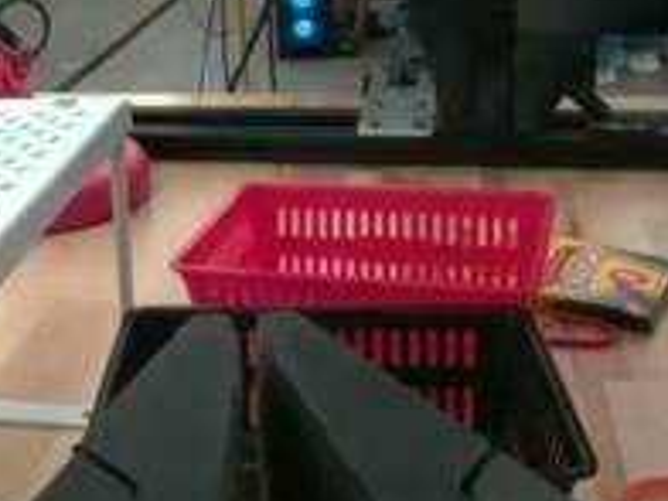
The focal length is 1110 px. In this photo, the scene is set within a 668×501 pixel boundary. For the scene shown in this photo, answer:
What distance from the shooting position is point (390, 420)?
0.083 m

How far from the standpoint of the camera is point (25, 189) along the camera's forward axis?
0.320 meters

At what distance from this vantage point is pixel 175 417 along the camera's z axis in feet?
0.265

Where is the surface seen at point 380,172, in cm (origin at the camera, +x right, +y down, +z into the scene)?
(2.8, -5.4, 76.4)

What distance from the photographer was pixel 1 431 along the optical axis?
0.455 meters

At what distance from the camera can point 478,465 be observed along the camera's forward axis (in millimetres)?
76

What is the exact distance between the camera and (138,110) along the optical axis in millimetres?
842

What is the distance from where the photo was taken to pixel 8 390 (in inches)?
19.23

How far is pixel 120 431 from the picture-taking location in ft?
0.253

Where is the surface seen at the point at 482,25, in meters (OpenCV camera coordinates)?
(0.064, -0.101, 0.506)

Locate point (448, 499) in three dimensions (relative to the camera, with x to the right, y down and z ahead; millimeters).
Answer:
(7, 15, 72)

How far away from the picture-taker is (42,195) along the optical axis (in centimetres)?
32.4

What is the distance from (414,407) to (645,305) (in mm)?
484
